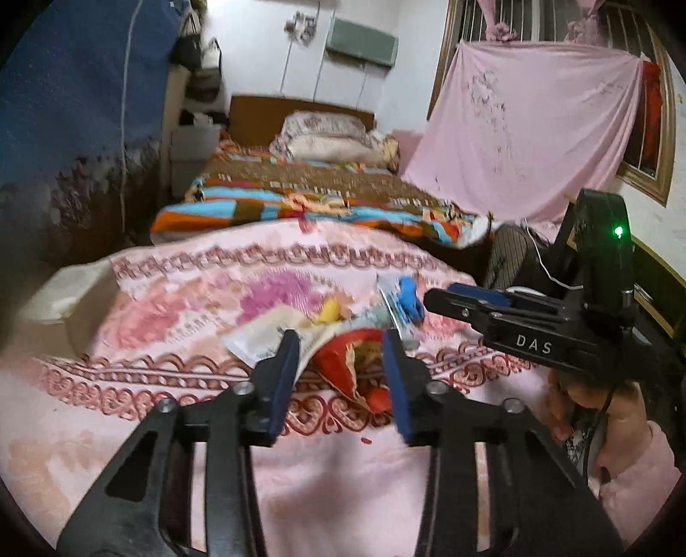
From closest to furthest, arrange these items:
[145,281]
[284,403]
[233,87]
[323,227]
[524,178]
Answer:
[284,403] < [145,281] < [323,227] < [524,178] < [233,87]

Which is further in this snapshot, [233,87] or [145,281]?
[233,87]

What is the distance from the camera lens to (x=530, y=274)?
2.480 feet

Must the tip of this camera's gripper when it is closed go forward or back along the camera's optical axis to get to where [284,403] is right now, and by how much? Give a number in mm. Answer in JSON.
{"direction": "back", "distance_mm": 51}

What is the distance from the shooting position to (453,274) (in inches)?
12.98

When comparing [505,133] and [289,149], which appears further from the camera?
[289,149]

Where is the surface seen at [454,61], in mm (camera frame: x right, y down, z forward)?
(847, -1554, 1317)

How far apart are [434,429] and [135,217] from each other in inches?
60.00

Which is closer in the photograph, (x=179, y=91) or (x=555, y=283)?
(x=555, y=283)

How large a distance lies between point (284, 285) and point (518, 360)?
0.232 metres

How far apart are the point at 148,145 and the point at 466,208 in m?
1.902

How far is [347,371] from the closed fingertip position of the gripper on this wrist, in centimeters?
2.3

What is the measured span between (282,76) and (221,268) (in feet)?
8.319

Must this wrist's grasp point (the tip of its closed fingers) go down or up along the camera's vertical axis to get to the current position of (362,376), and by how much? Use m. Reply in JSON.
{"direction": "down", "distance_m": 0.029}

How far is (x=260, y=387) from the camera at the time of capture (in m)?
0.079

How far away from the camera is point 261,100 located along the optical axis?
76.82 inches

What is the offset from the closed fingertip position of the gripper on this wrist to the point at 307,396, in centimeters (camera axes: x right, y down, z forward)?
(-1.9, 4.3, 2.3)

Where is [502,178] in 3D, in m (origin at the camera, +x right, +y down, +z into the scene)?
(0.891, -0.513, 1.165)

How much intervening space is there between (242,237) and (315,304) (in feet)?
0.454

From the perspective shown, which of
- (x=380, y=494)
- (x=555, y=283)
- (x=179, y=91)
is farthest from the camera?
(x=179, y=91)

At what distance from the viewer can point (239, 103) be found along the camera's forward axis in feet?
6.232

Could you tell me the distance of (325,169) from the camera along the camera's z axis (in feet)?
5.287

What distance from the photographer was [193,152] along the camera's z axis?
1.674 metres

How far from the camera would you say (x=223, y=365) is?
0.157 m

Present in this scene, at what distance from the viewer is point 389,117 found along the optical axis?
2.208 m

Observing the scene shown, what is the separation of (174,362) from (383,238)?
30.2 centimetres

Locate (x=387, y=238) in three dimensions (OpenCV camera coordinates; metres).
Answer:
(0.070, -0.050, 0.373)
